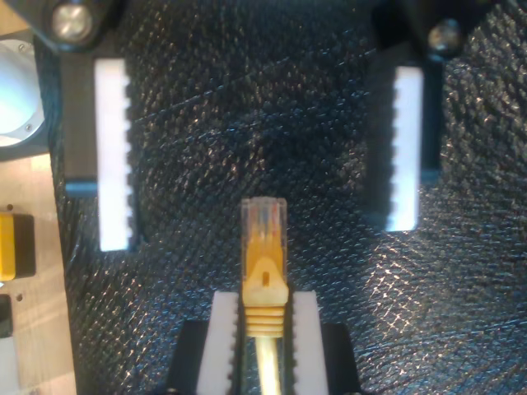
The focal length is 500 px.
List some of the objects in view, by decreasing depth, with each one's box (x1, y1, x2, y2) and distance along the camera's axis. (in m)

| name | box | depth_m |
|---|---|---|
| black plastic part | [0, 295, 13, 339] | 0.572 |
| white round metal device | [0, 40, 44, 147] | 0.559 |
| black plastic part | [13, 214, 36, 278] | 0.558 |
| yellow plastic block | [0, 213, 16, 281] | 0.525 |

